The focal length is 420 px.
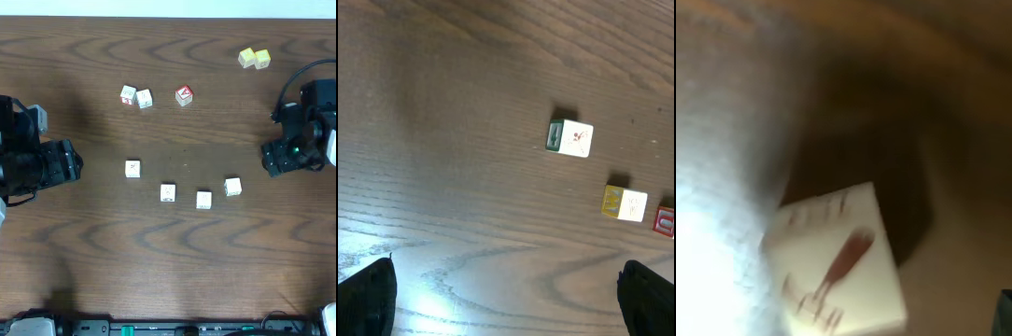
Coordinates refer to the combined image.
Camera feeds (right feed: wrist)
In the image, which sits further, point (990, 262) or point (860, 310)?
point (990, 262)

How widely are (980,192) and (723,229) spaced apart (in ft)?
0.26

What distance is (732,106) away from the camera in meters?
0.12

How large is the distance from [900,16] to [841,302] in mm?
77

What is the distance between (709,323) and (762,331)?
0.058 feet

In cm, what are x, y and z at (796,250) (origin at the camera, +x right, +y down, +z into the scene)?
(-1.2, 2.0, 10.0)

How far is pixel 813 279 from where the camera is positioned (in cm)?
10.1

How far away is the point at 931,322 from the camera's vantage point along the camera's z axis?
135 mm

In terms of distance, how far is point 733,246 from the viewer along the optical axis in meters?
0.13

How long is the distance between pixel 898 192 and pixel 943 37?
0.04 meters

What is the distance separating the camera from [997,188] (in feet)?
0.41

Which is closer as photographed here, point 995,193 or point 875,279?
point 875,279

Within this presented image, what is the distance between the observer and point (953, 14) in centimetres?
11.6

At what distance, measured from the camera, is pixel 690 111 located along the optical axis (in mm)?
120

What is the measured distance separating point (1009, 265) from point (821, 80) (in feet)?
0.26

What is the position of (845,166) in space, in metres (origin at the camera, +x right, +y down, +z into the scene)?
(0.000, -0.001, 0.124)

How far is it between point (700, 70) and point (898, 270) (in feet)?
0.27

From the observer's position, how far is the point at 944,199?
0.13m

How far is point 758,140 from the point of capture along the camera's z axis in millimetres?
122

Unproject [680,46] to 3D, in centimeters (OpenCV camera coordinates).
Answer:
(-4.6, -3.4, 11.6)
